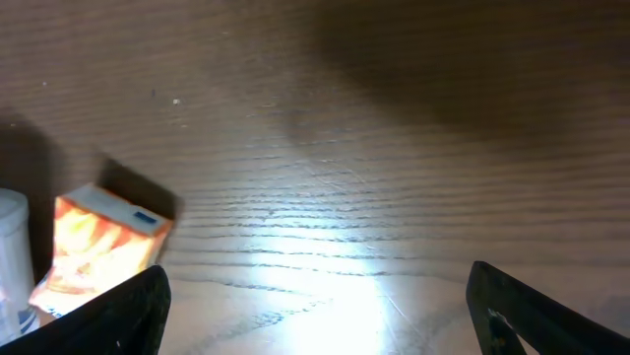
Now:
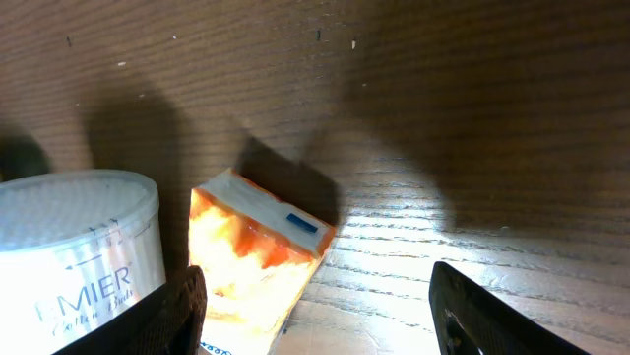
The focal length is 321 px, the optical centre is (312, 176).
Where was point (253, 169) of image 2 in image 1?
[112, 182]
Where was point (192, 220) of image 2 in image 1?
[56, 220]
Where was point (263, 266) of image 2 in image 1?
[112, 247]
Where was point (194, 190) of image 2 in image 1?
[58, 198]
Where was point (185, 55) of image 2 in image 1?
[54, 98]
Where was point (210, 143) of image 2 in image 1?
[76, 163]
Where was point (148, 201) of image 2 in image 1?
[17, 210]
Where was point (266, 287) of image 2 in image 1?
[115, 262]
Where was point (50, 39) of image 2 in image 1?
out of view
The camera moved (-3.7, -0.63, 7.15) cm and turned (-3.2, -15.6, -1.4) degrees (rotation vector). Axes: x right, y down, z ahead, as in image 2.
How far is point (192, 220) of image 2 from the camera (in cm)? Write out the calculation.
In image 1: (56, 220)
Lens distortion: small
Corrected for the turn = (56, 220) rotated by (3.2, 15.6, 1.4) degrees = (176, 192)
Shift in y = 192 − 220 = -28 px
Pixels from centre = 192 − 176 = 16 px
Depth = (focal length × move down − pixels from centre × move ahead) / shift = (321 × (-0.63) − 16 × 7.15) / (-28) = (-202.23 − 114.4) / (-28) = -316.63 / (-28) = 11.3 cm
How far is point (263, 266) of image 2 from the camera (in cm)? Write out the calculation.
In image 1: (112, 247)
Lens distortion: small
Corrected for the turn = (112, 247) rotated by (3.2, 15.6, 1.4) degrees = (218, 218)
Shift in y = 218 − 266 = -48 px
Pixels from centre = 218 − 176 = 42 px
Depth = (focal length × move down − pixels from centre × move ahead) / shift = (321 × (-0.63) − 42 × 7.15) / (-48) = (-202.23 − 300.3) / (-48) = -502.53 / (-48) = 10.5 cm
